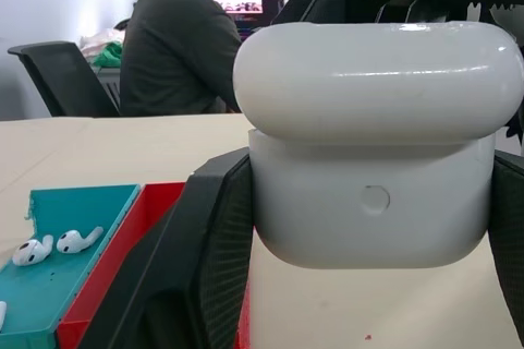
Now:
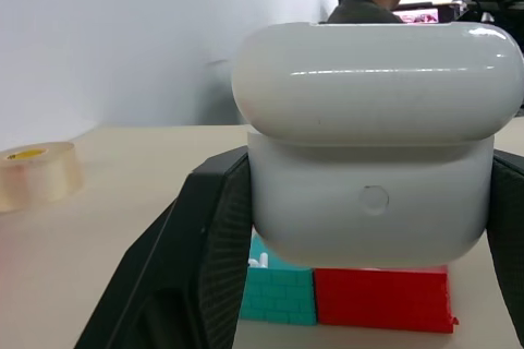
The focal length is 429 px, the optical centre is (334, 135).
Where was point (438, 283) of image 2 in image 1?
hidden
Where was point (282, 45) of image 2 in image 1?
moved
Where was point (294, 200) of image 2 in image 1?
moved
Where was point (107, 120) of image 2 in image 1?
out of view
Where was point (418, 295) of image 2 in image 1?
hidden
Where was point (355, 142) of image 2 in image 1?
moved
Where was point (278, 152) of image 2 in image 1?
moved
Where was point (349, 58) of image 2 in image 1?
moved
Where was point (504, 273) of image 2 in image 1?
on the gripper
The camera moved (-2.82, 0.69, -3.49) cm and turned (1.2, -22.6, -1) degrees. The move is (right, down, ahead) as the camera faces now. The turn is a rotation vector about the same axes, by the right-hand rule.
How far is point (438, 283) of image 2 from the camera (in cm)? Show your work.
Match in image 1: hidden, so can't triangulate
Depth by eye: about 21.8 cm
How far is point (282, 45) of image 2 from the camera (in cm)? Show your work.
Match in image 1: it moved, so can't triangulate
Depth by eye: about 8.0 cm
